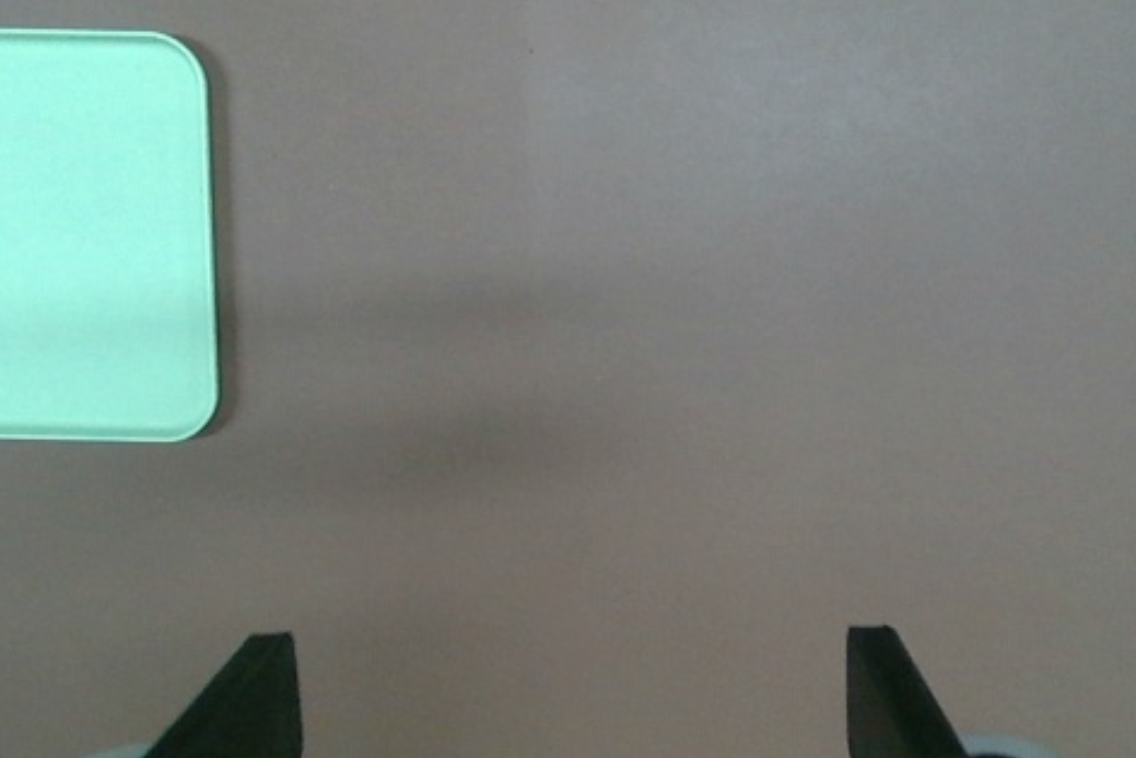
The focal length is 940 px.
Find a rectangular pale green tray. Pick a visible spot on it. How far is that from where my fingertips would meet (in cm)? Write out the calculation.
Where the fingertips would meet: at (574, 643), depth ≈ 16.4 cm
Rectangular pale green tray: at (37, 288), depth ≈ 61.2 cm
Ahead = object depth − fingertip depth = 61.2 − 16.4 = 44.8 cm
Right of the fingertips ≈ -38.5 cm
Down from the fingertips ≈ -6.9 cm
Total distance = √(ahead² + right² + down²) = √(44.8² + (-38.5)² + (-6.9)²) = 59.5 cm
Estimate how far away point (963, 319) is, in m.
0.61
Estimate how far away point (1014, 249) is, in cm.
60.8
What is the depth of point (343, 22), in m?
0.59
